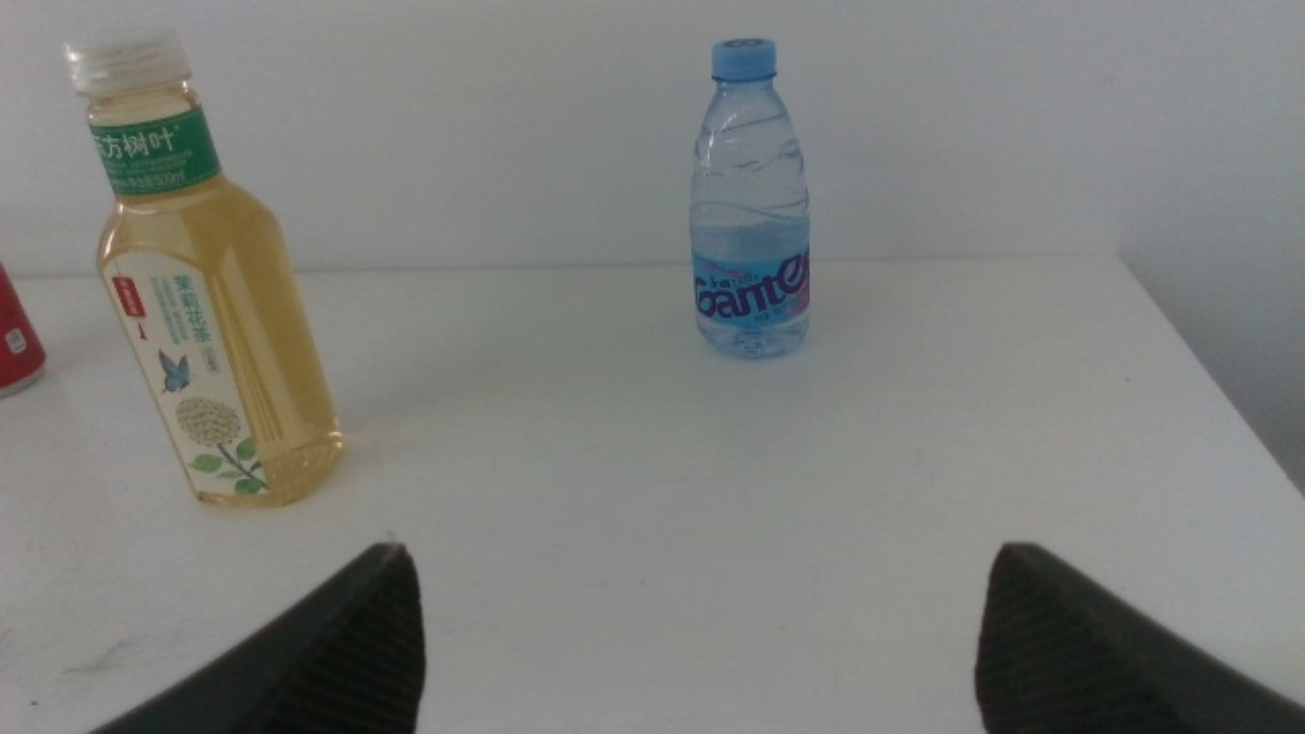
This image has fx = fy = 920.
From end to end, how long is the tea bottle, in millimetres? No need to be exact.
Probably 202 mm.

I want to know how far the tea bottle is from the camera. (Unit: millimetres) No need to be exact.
Roughly 369 mm.

